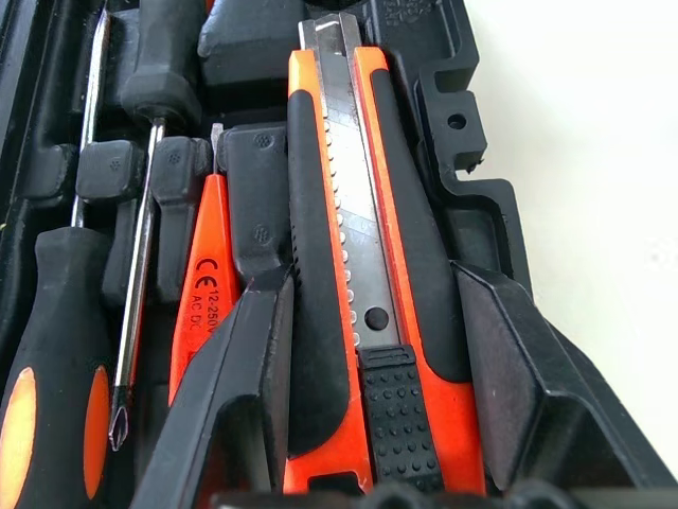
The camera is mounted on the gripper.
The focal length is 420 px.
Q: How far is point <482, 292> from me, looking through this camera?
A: 3.5 inches
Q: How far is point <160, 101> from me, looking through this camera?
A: 4.9 inches
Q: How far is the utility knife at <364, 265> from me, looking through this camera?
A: 4.2 inches
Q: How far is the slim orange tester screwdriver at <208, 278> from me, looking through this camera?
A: 4.2 inches
